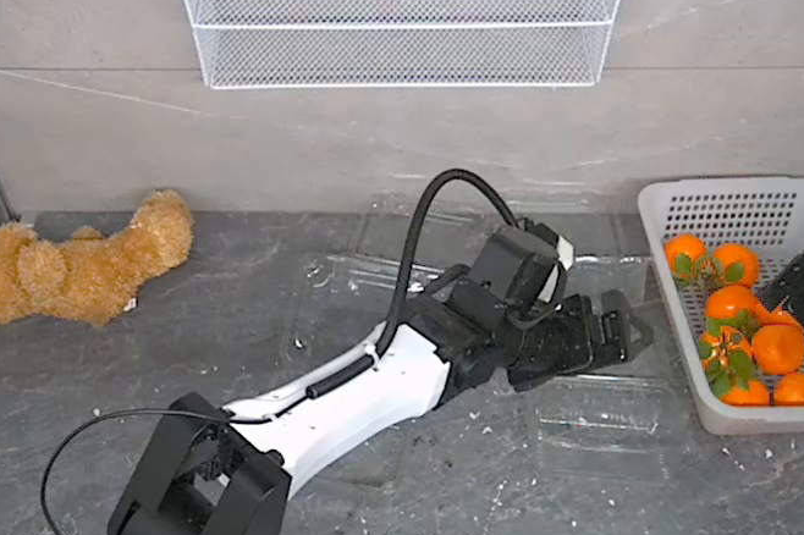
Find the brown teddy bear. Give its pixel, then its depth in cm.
(17, 270), 98.8 cm
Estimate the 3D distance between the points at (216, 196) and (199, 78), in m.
0.315
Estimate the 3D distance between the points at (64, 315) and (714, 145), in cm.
85.9
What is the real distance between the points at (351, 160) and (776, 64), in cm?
54.3
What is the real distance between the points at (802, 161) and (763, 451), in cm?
43.5
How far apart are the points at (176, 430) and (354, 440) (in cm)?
13.0
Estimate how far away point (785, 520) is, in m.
0.950
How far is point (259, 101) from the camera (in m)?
1.125
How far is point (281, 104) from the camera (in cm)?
113.1
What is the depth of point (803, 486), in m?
0.974
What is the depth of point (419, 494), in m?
0.968
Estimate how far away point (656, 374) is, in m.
1.052
